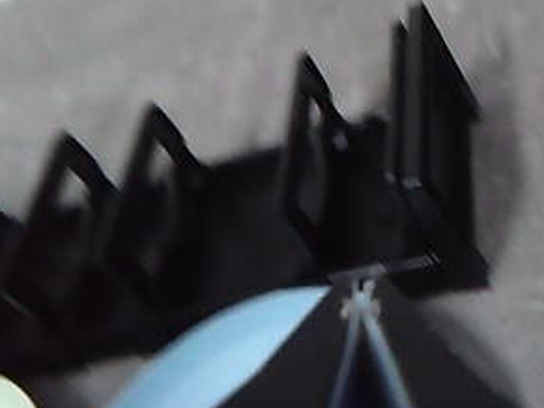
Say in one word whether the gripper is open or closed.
Closed

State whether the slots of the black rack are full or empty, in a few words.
They look empty

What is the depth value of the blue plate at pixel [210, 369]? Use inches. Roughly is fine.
16

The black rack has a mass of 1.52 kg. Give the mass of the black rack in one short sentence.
The black rack has a mass of 1.52 kg.

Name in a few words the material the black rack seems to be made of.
Black plastic

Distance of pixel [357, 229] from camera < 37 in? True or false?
True.

